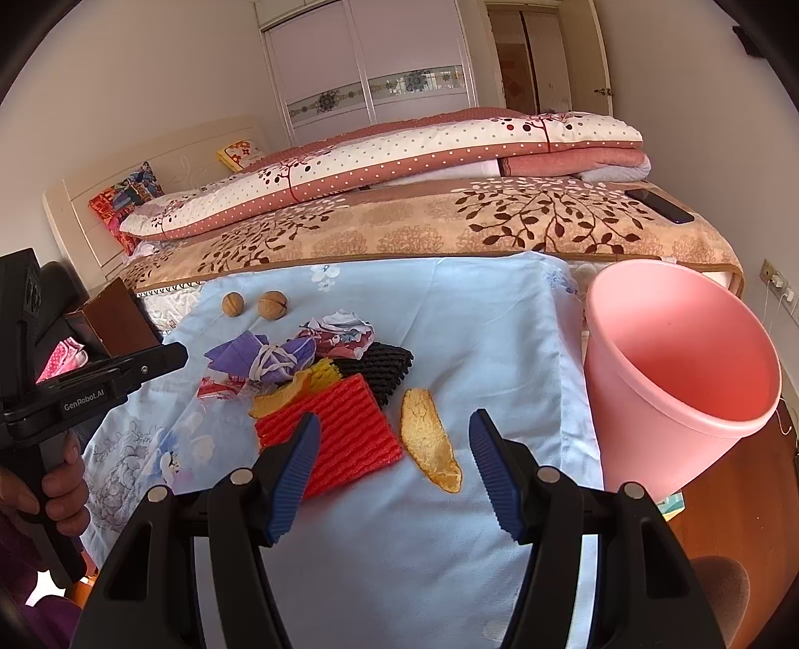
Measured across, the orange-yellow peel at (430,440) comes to 1.1 inches.
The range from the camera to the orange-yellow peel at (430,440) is 7.3 inches.
